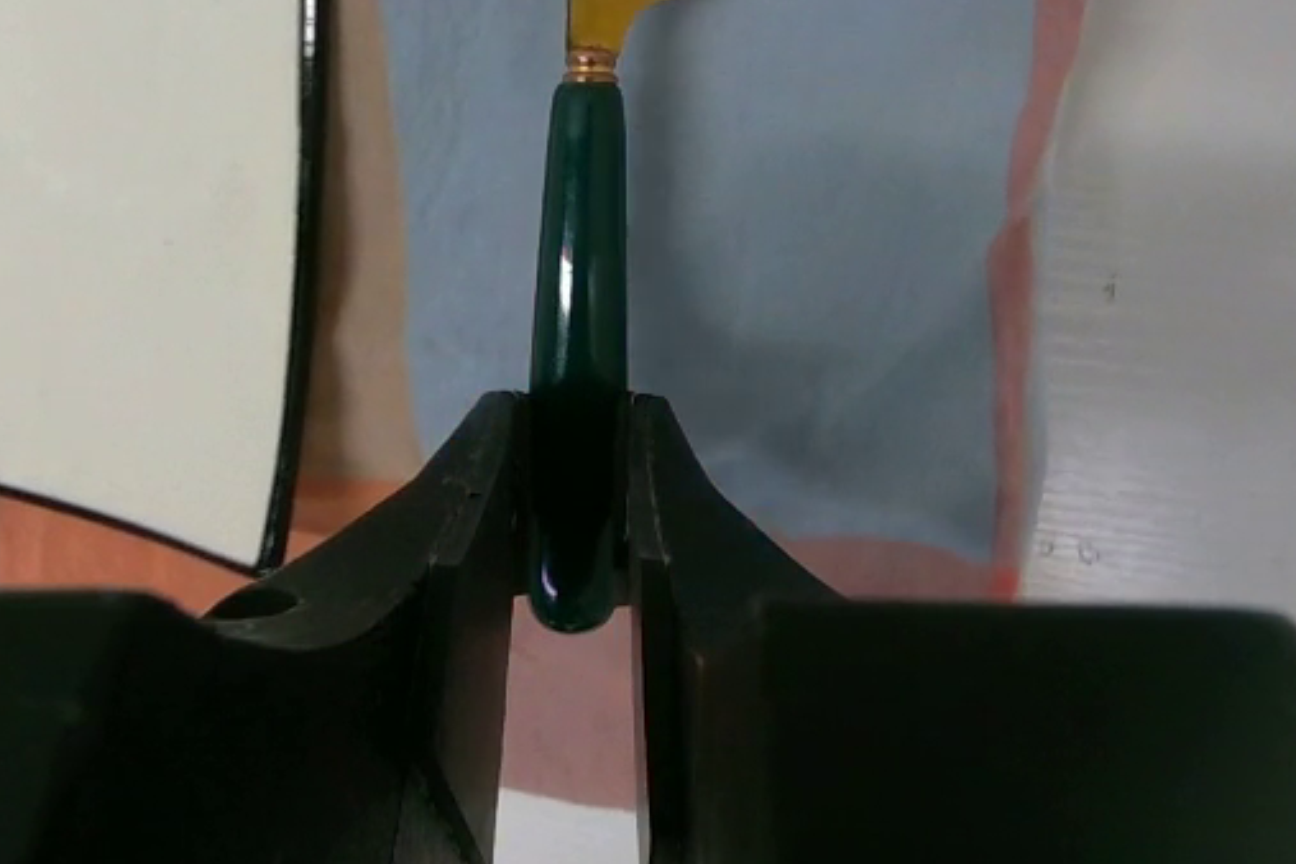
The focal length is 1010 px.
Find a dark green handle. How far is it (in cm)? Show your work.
Position in the image: (578, 346)
Opposite edges: (533, 355), (625, 357)
Apparent size = √((625 - 533)² + (357 - 355)²) = 92 px
Physical size ≈ 1.3 cm
Depth = focal length · physical size / apparent size = 1010 · 1.3 / 92 = 14.3 cm
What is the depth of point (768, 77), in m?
0.15
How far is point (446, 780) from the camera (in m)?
0.06
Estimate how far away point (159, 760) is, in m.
0.03
